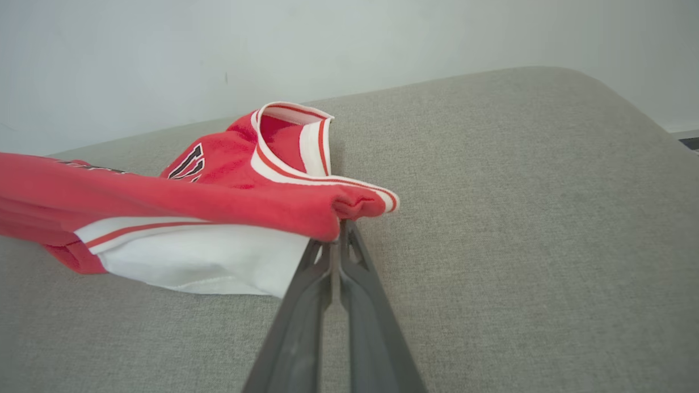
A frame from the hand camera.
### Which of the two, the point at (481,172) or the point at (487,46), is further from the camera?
the point at (487,46)

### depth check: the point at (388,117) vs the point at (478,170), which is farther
the point at (388,117)

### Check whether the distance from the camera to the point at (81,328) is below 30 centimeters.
yes

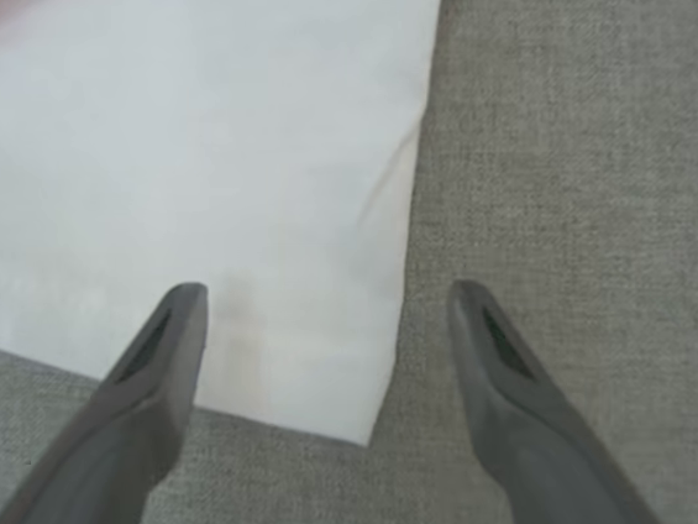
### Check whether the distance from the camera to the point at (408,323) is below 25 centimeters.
yes

